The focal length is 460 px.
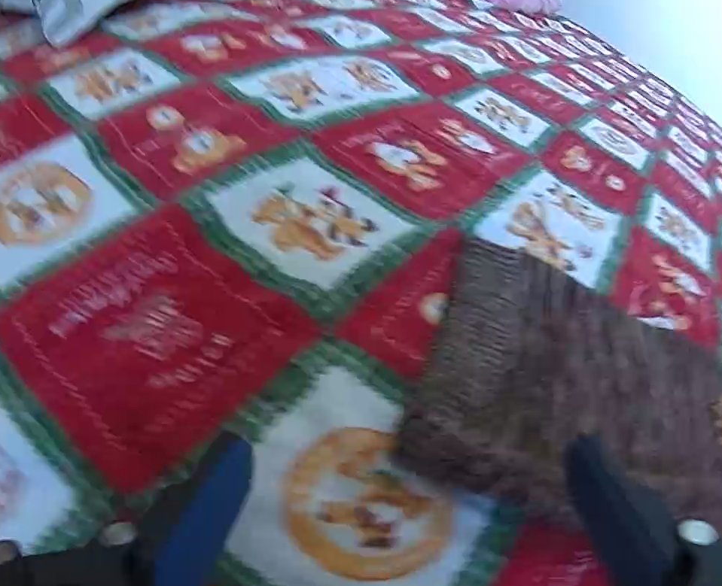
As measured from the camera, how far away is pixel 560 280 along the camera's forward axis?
218 millimetres

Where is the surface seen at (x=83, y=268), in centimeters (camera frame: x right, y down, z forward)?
(-10.7, -1.0, 15.3)

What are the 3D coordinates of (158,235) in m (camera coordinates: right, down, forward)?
(-0.083, -0.024, 0.173)

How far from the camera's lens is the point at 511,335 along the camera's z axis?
181 millimetres

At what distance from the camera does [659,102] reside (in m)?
0.715

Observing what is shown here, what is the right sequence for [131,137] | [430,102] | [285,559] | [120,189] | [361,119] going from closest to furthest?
[285,559] < [120,189] < [131,137] < [361,119] < [430,102]

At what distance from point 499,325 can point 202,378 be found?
0.118 metres

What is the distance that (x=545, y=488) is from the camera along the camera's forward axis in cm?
13.3

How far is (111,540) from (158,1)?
0.490m

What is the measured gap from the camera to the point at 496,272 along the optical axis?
207 mm

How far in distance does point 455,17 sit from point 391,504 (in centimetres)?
67.3

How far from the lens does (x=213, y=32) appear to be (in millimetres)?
328

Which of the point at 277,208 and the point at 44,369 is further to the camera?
the point at 277,208

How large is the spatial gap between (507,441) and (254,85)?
26.1 centimetres

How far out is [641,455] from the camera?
0.157 m

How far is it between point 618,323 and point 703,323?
0.345 feet

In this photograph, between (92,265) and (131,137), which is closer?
(92,265)

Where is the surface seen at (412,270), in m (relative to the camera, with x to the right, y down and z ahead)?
(0.022, -0.010, 0.198)

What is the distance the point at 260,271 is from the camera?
0.175 m

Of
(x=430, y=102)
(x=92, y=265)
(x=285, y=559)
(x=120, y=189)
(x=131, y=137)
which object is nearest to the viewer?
(x=285, y=559)

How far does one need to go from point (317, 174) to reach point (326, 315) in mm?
89

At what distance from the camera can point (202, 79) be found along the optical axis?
0.269m

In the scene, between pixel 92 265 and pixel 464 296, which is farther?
pixel 464 296
